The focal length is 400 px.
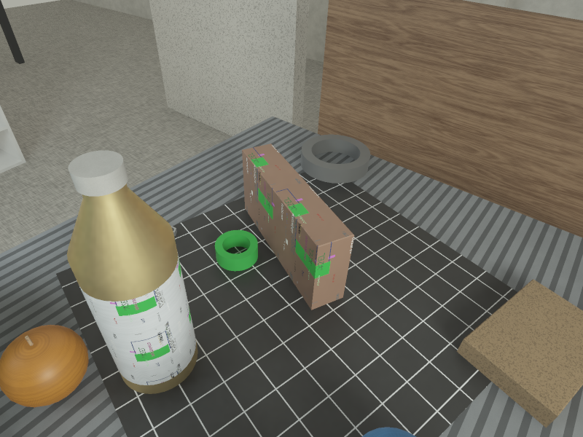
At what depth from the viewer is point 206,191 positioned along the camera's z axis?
57.0 centimetres

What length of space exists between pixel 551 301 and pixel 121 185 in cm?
41.5

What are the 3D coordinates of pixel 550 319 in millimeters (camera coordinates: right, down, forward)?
(252, 98, 388)

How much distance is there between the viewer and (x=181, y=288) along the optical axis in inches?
11.97

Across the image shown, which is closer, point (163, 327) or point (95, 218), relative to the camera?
point (95, 218)

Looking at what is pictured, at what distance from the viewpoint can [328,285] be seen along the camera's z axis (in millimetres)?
400

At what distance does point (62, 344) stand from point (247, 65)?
1.556 m

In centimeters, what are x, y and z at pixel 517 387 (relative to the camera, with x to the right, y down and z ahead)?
(19.2, 14.3, 33.8)

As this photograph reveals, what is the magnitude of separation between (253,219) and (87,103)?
2116 millimetres

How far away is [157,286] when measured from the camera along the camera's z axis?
27.0 centimetres

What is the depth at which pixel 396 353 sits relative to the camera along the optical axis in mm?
379

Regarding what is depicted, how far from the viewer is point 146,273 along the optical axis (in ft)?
0.843

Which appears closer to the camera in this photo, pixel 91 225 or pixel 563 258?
pixel 91 225

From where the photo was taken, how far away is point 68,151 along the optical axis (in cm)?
182.2

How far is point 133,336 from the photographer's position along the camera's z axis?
28.7 cm

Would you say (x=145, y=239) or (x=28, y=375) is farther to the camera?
(x=28, y=375)

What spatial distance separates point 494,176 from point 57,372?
0.729 metres
